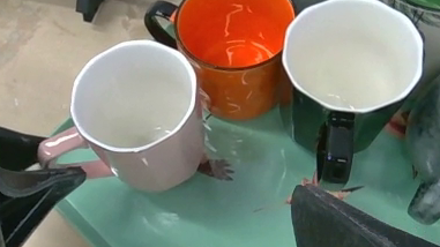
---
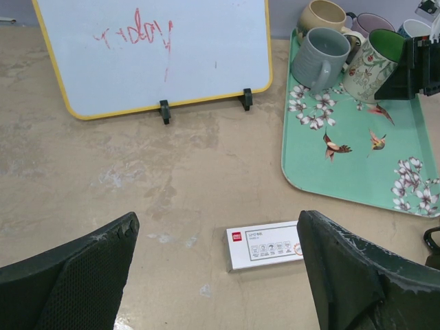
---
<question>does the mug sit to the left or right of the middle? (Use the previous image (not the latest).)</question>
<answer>left</answer>
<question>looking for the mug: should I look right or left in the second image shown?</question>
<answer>right</answer>
